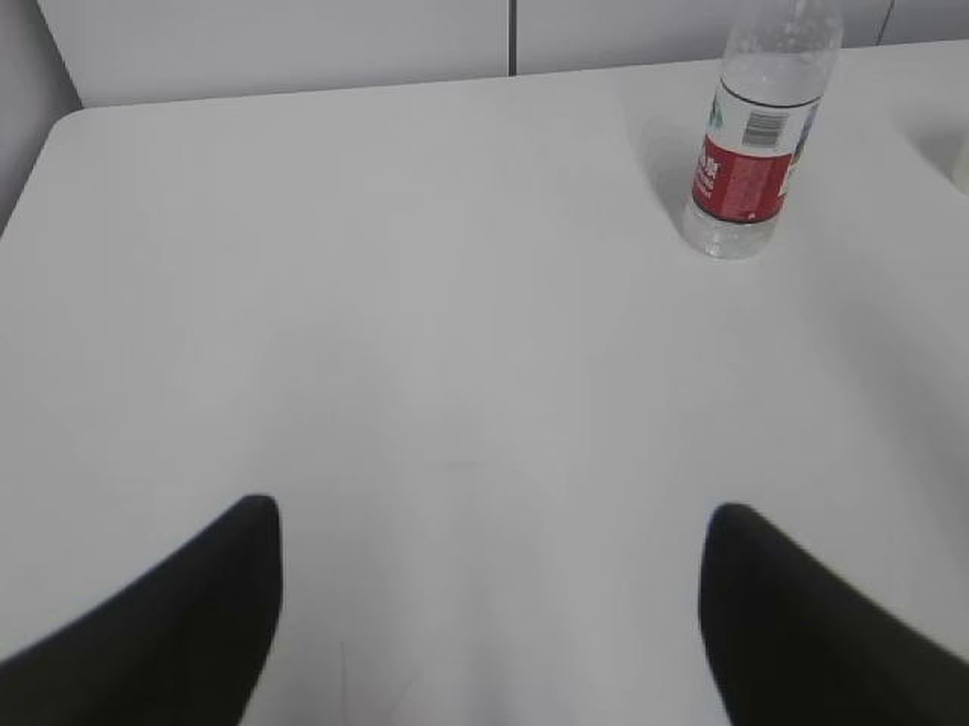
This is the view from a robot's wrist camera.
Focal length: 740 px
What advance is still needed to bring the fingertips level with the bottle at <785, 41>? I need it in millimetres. 344mm
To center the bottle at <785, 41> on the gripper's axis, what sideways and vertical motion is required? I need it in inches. 6.3in to the right and 3.1in up
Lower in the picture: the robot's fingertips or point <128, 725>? point <128, 725>
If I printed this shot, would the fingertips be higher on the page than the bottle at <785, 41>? no
